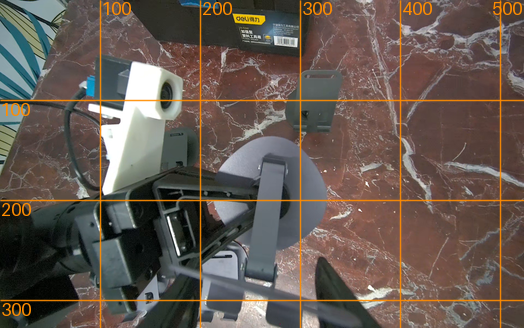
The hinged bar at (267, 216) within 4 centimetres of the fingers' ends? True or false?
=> true
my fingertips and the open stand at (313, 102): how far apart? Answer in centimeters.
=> about 23.4 centimetres
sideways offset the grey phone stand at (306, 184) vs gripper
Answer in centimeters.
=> 3.5 centimetres right
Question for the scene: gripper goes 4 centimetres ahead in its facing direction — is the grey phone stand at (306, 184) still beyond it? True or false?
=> true
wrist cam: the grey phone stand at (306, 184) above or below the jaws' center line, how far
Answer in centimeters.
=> 1.2 centimetres up
